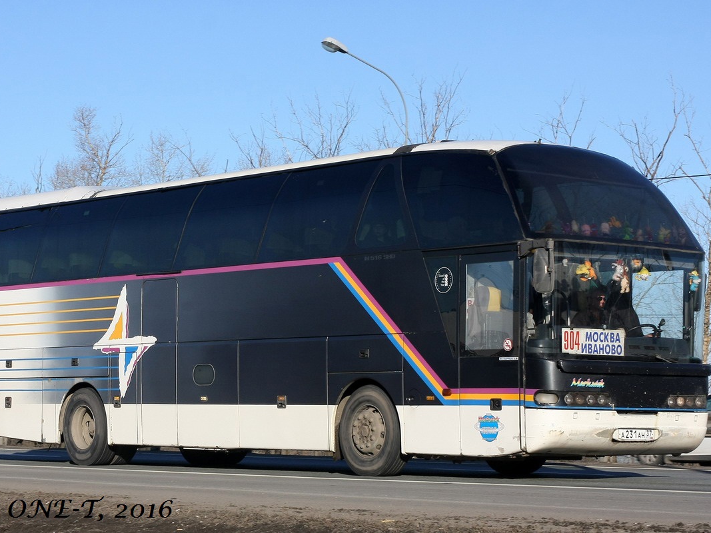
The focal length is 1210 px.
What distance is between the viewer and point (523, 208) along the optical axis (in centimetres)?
1445

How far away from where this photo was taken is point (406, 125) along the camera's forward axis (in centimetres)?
2912

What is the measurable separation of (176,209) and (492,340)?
6752mm

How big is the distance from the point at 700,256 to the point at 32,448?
18.3 m

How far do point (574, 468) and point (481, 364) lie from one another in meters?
5.38

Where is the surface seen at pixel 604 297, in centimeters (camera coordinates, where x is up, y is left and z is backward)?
(-37, -296, -1440)

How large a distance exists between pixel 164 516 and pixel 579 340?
547 centimetres

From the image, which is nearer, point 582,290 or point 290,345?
point 582,290

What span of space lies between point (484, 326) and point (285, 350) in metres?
3.63

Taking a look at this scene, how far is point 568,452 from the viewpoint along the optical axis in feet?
46.5

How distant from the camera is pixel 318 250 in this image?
1673 centimetres

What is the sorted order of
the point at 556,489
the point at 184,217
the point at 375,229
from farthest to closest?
the point at 184,217
the point at 375,229
the point at 556,489

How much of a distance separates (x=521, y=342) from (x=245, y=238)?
5280mm

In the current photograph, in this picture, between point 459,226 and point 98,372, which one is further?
point 98,372

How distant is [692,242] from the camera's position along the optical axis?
611 inches

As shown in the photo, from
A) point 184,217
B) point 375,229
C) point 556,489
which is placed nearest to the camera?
point 556,489

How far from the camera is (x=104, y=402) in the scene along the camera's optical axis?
65.4ft

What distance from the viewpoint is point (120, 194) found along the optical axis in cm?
2060

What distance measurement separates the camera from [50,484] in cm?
1563

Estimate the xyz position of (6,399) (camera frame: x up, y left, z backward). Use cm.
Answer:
(-236, 620, -2140)

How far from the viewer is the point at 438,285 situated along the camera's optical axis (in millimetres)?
15125

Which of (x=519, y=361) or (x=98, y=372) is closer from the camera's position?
(x=519, y=361)

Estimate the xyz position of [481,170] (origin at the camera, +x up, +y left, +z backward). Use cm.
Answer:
(119, -156, -1496)
